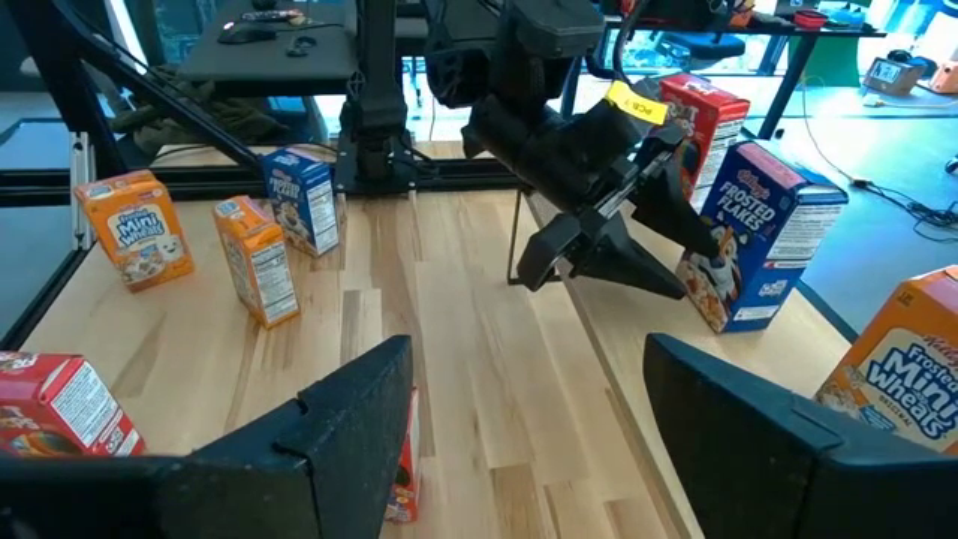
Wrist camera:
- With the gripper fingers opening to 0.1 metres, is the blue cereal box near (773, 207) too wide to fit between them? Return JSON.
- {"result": false}
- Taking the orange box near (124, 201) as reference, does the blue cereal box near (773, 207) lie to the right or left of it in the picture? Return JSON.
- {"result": "right"}
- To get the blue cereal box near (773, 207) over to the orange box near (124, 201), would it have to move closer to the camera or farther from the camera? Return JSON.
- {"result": "farther"}
